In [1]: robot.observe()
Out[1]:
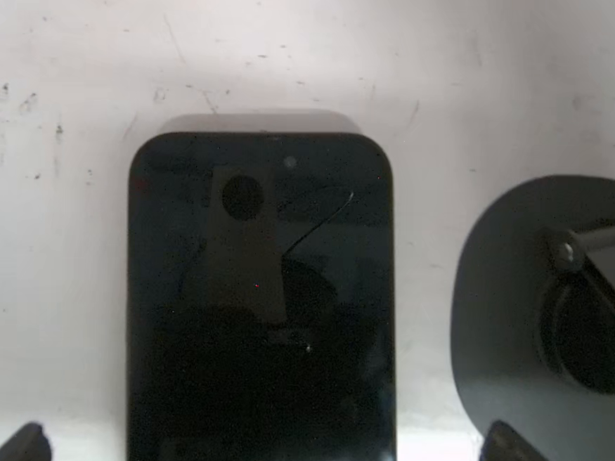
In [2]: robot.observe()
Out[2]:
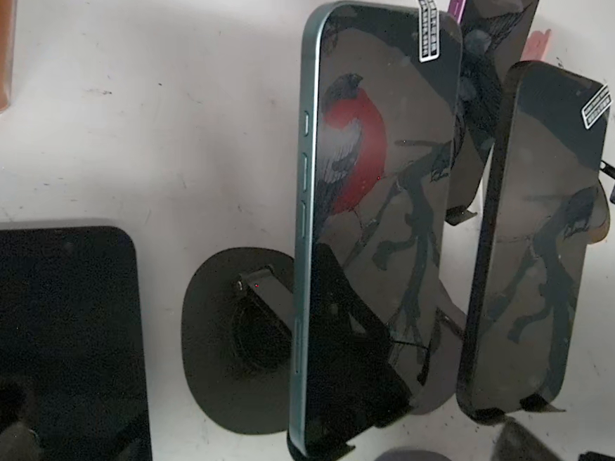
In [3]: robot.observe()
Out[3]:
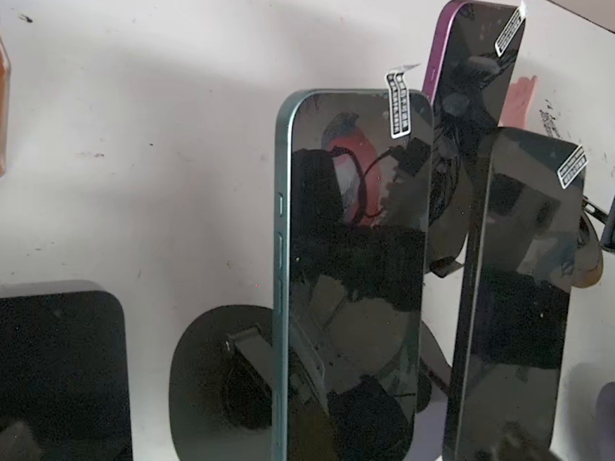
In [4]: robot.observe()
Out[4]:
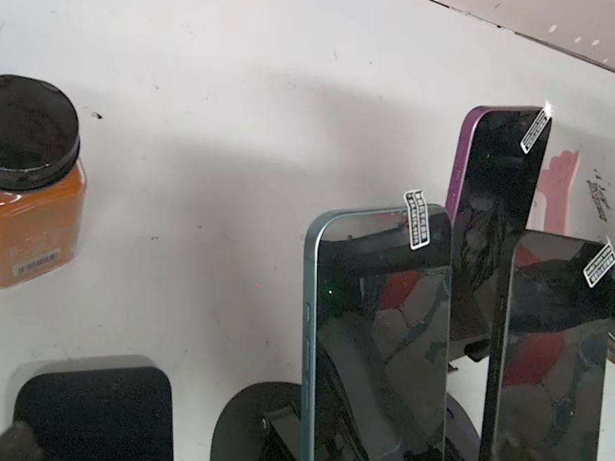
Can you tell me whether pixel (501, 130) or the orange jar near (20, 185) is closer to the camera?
orange jar near (20, 185)
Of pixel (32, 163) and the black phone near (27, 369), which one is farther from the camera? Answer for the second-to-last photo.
pixel (32, 163)
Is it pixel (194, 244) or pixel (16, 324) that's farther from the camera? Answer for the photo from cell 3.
pixel (194, 244)
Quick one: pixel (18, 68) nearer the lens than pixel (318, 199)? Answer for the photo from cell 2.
Nope
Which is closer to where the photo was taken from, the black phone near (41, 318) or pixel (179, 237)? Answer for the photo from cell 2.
black phone near (41, 318)
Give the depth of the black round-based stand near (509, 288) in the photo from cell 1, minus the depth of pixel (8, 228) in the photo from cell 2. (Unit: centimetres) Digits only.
-4.3
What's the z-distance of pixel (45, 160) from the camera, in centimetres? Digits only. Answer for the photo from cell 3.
22.6
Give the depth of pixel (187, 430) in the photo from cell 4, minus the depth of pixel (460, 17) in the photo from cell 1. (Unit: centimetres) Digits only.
10.9
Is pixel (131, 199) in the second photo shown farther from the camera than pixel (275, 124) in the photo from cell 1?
Yep
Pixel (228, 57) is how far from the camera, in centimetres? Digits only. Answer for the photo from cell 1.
13.2
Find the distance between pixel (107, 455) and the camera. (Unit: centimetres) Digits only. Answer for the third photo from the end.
18.4
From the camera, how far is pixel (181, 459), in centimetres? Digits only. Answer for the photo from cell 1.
12.8
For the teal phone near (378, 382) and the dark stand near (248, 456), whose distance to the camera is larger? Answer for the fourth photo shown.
dark stand
